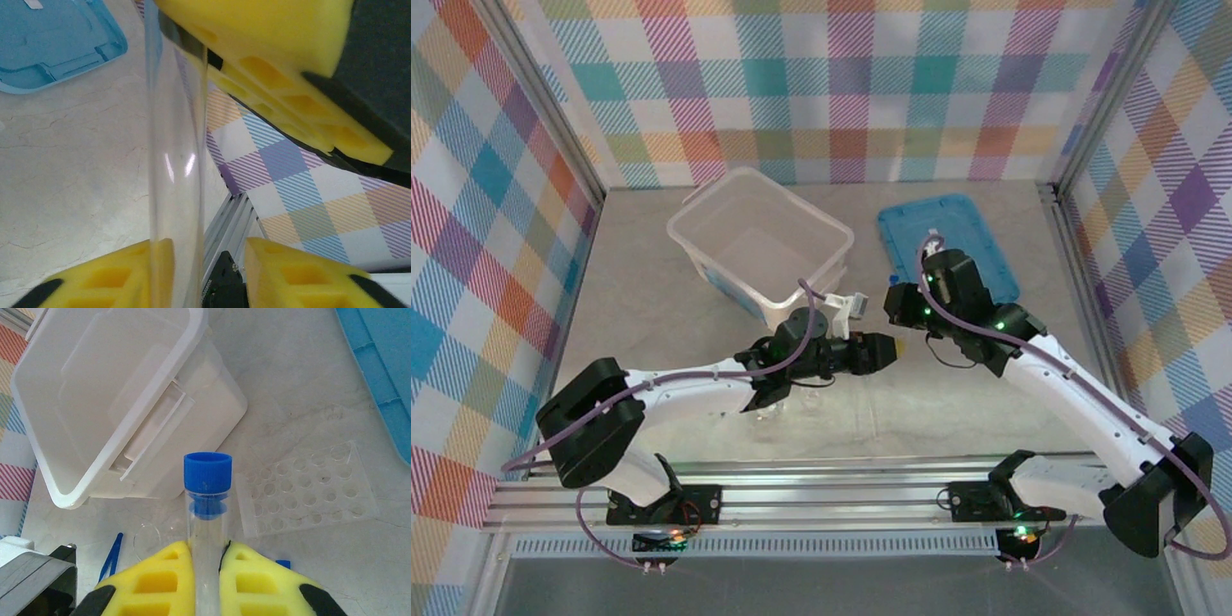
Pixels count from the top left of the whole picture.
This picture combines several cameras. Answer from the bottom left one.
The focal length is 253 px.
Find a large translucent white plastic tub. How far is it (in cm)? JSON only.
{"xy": [96, 391], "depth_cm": 49.2}
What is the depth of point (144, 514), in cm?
41.2
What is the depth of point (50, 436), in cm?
32.7
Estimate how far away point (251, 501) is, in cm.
31.8
